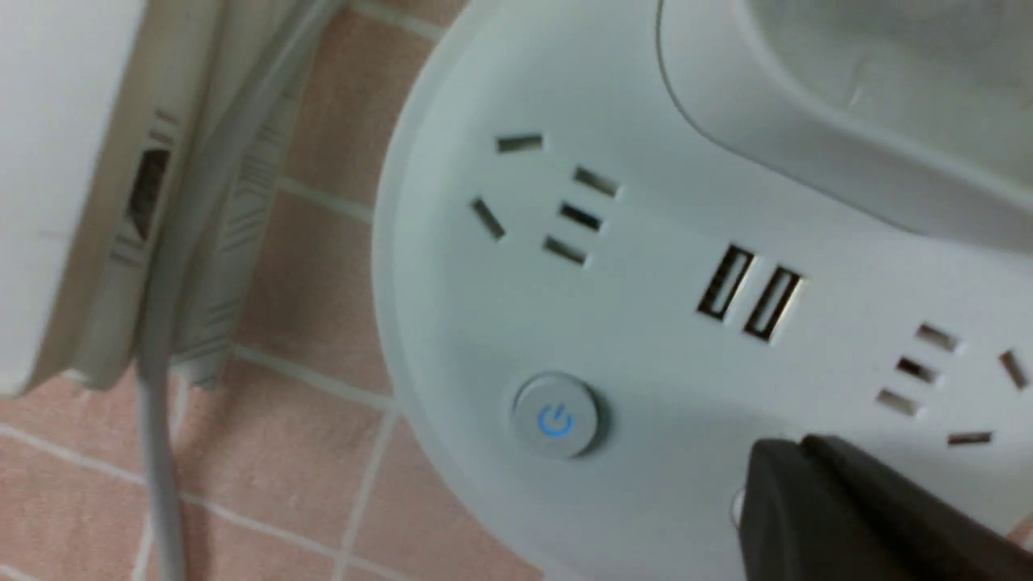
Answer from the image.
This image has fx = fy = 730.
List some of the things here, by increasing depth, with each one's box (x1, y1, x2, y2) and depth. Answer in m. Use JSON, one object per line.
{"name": "white round power strip", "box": [374, 0, 1033, 581], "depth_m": 0.127}
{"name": "gray cable", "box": [136, 0, 344, 581], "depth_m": 0.147}

